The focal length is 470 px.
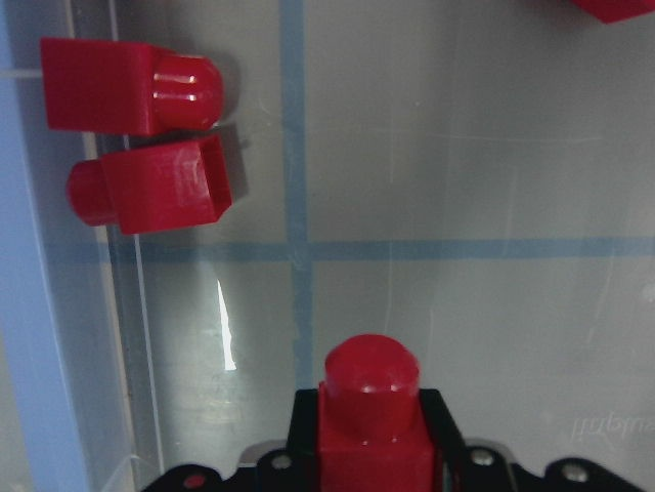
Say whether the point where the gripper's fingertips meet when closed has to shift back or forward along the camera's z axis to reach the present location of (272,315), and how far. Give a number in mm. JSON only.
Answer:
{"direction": "forward", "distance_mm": 72}

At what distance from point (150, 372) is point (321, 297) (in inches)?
3.74

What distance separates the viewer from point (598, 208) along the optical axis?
222mm

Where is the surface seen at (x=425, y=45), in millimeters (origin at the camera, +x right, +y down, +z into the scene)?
(39, -84, 197)

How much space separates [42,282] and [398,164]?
15.2 centimetres

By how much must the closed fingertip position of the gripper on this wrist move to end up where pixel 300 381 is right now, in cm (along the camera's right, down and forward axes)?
(-2.8, 1.1, 8.4)

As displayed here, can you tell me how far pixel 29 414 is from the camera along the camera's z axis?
202 mm

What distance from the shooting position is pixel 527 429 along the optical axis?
0.853ft

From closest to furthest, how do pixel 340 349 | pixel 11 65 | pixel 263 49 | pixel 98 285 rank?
pixel 340 349, pixel 11 65, pixel 263 49, pixel 98 285

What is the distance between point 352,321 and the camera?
0.771 ft

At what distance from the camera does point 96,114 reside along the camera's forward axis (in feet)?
0.538

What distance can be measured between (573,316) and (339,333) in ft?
0.389

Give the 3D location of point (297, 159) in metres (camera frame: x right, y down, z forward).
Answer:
(-0.015, -0.039, 0.209)

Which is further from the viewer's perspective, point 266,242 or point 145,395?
point 145,395

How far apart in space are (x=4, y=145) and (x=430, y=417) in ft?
0.532

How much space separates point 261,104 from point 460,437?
0.491 ft

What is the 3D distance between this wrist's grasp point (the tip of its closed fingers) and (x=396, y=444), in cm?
4.2

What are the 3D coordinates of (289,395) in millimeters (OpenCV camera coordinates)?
(-21, 76, 247)

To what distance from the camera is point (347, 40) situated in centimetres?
19.5

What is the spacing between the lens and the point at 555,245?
0.227m

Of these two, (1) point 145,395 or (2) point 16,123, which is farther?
(1) point 145,395

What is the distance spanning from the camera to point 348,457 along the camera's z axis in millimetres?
113

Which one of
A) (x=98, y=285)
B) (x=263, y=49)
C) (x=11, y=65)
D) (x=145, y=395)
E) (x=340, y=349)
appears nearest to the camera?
(x=340, y=349)

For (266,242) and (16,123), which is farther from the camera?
(266,242)

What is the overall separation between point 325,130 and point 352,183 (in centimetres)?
2.6

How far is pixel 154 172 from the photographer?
17.0 centimetres

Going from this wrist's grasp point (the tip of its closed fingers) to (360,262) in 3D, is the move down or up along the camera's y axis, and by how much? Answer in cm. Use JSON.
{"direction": "up", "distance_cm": 5.0}
